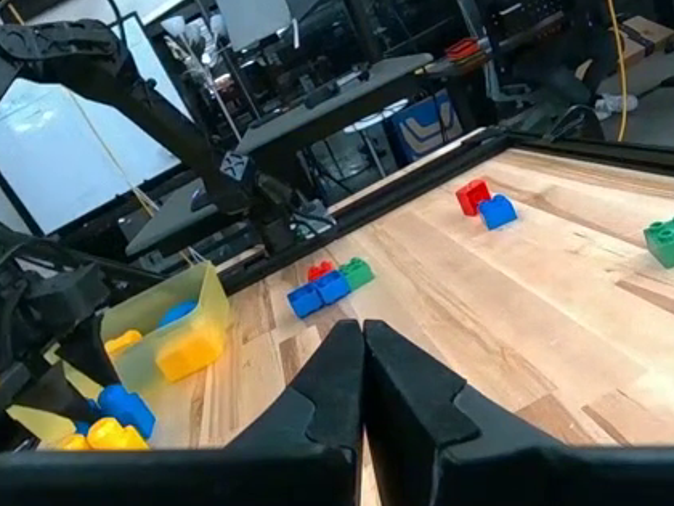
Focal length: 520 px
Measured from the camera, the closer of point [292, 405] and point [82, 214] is point [292, 405].
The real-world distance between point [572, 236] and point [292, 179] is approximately 29.1 inches.
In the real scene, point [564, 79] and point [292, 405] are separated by 123.5 inches, point to point.
